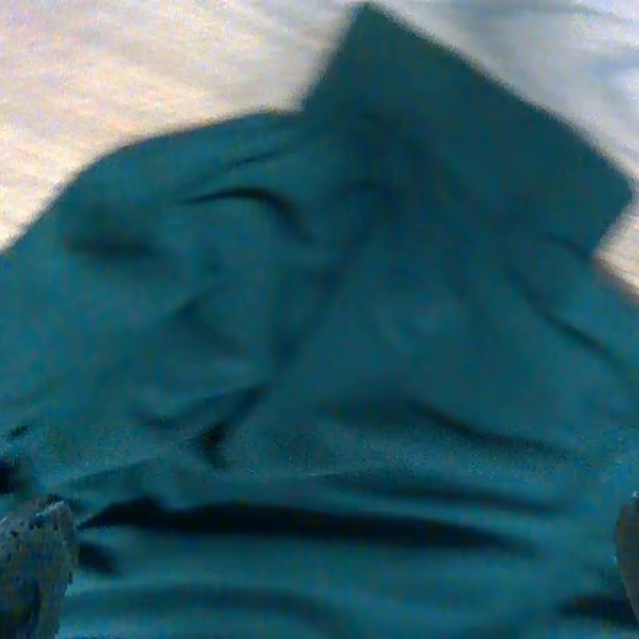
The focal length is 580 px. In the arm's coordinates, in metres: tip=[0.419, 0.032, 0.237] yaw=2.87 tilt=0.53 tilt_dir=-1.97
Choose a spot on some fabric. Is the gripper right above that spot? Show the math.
Fabric: at (299, 348)
Spot straight below the gripper: (315, 407)
Gap right in the image ~ -0.010 m
Gap up in the image ~ 0.035 m
Image right, in the arm's axes = (cos(yaw), sin(yaw)) = (cos(2.87), sin(2.87)) = (-0.963, 0.268)
Image up, in the arm's axes = (-sin(yaw), cos(yaw)) = (-0.268, -0.963)
Move = gap right * image right + gap up * image up = -0.010 * (-0.963, 0.268) + 0.035 * (-0.268, -0.963) = (0.000, -0.036) m
Target = tip + move = (0.419, 0.032) + (0.000, -0.036) = (0.419, -0.004) m
Length of the move = sqrt(0.000**2 + (-0.036)**2) = 0.036 m
Lined up (within 0.02 m)? 0.036 >= 0.02, so no
